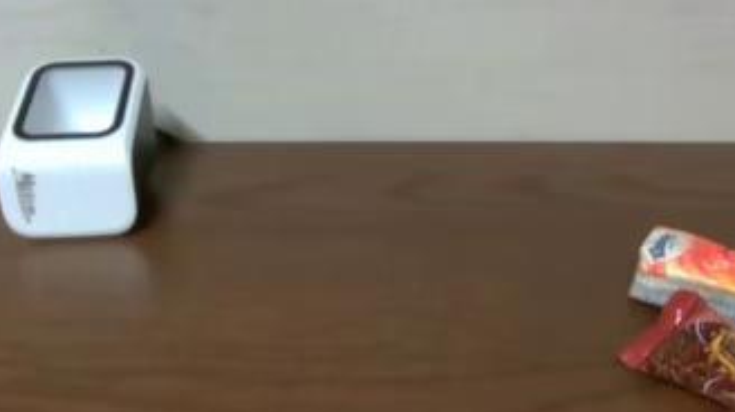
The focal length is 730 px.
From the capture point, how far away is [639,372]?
359 millimetres

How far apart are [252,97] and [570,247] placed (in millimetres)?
293

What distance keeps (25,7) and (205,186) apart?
203 mm

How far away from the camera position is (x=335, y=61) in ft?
1.957

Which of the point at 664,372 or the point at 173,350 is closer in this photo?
the point at 664,372

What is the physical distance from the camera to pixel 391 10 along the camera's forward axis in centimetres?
57.6

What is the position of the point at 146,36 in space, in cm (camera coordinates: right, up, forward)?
(-17.6, 13.4, 59.0)

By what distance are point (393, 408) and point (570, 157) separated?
32.5 centimetres

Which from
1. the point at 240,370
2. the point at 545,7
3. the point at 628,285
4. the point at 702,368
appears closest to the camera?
the point at 702,368

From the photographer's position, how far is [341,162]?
59.2cm

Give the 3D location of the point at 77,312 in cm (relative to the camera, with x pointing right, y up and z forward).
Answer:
(-16.6, -6.1, 41.4)

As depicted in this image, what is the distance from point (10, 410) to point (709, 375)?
1.089 feet

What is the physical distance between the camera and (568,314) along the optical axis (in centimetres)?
40.5

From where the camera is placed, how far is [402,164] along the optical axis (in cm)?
58.6

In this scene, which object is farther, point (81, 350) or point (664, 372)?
point (81, 350)

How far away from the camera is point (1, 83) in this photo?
61.0 cm

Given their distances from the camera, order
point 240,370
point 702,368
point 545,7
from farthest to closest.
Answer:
1. point 545,7
2. point 240,370
3. point 702,368

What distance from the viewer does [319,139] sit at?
0.628m

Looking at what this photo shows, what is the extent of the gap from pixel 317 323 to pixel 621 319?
0.556 ft

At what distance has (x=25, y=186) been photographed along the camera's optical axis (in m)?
0.466

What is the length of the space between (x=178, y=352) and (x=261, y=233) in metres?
0.129

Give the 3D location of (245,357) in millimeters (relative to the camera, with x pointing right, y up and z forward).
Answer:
(-64, -79, 376)
